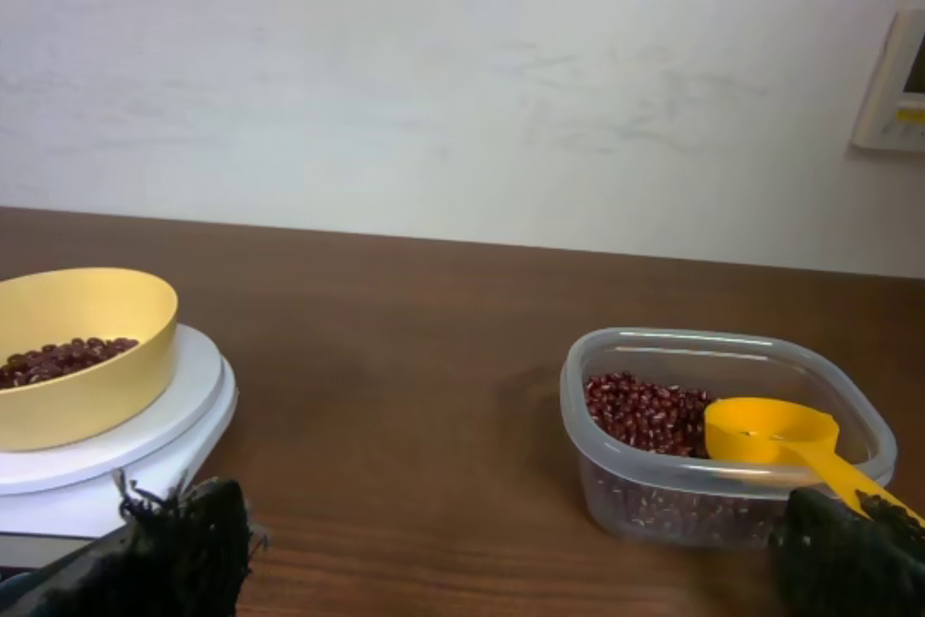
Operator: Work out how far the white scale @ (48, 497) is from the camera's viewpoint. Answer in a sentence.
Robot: It's roughly 26.3 centimetres from the lens.
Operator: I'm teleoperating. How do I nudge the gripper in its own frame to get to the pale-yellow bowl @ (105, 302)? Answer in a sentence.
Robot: The fingertips will meet the pale-yellow bowl @ (105, 302) after a gripper-frame move of 25.1 centimetres to the left, 6.5 centimetres down and 23.1 centimetres forward.
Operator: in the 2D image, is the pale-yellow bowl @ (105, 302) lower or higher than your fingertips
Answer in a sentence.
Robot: In the 2D image, the pale-yellow bowl @ (105, 302) appears higher than the fingertips.
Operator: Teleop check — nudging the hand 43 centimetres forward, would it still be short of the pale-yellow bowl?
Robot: No.
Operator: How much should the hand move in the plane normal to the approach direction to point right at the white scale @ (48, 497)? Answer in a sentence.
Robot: In the tool frame, pointing the fingers straight at the white scale @ (48, 497) calls for a shift of 22.5 centimetres to the left and 12.1 centimetres down.
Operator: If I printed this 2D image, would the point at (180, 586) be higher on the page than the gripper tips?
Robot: No.
